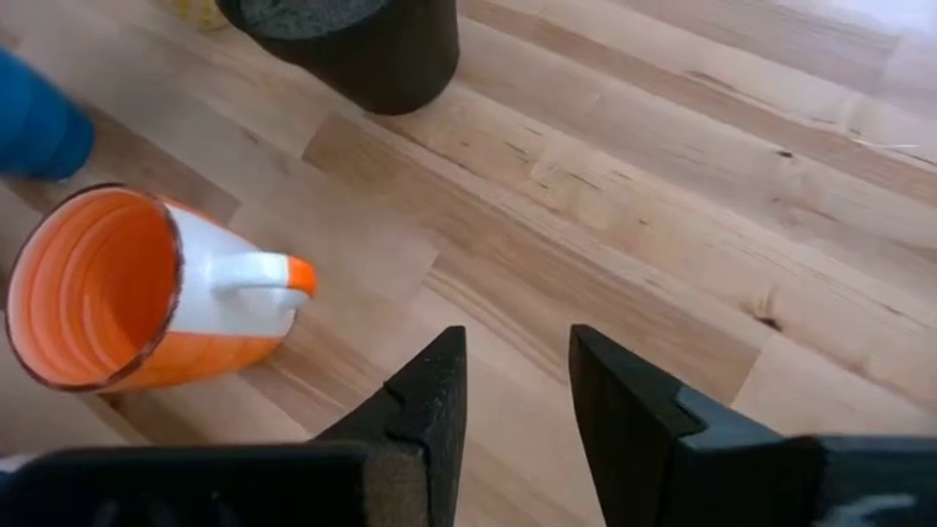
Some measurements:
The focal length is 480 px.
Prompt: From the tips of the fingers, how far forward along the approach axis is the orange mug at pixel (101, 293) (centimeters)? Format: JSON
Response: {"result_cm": 11.4}

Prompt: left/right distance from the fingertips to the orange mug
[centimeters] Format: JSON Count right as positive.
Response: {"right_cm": -19.5}

